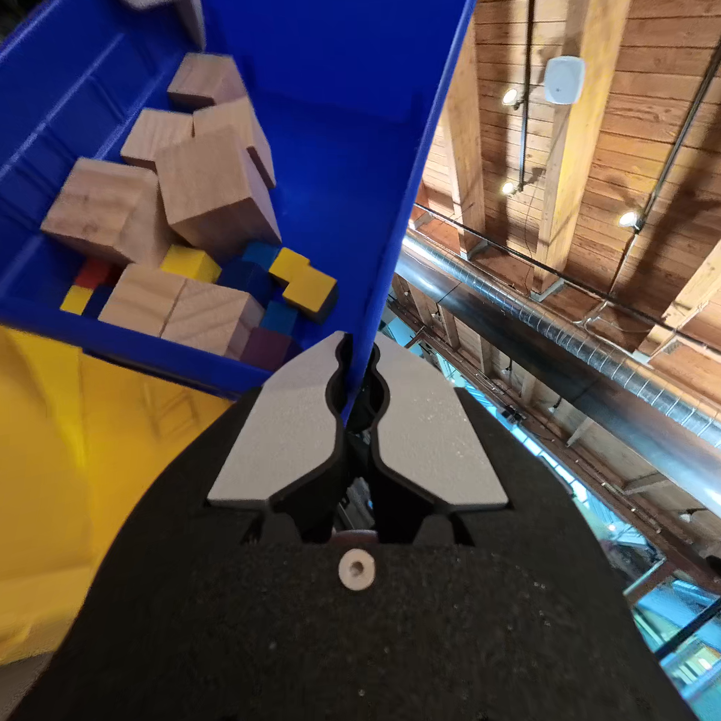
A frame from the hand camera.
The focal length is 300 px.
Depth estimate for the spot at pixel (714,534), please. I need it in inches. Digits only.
177.1
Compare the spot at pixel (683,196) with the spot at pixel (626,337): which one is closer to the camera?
spot at pixel (683,196)
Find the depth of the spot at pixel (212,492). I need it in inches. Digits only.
2.5
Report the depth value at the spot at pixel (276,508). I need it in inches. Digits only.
2.5
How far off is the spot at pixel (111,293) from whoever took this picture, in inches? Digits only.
7.2
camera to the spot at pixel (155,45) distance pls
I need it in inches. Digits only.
8.2
